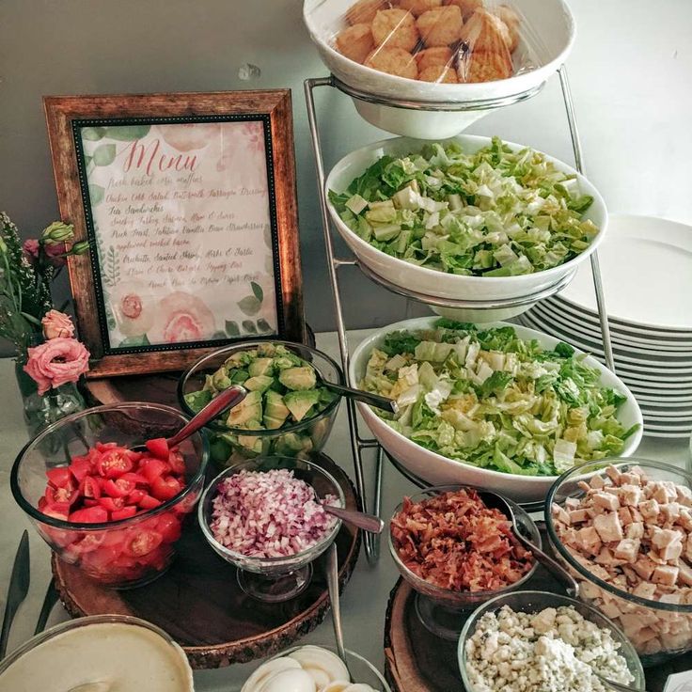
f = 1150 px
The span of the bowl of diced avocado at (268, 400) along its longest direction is 6.6 inches.
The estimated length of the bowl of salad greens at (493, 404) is 11.9 inches.
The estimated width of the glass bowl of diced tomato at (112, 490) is 7.1 inches.
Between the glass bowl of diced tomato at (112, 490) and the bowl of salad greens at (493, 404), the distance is 15.3 inches.
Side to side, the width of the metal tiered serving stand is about 11.5 inches.
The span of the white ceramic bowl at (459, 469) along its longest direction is 10.8 inches.
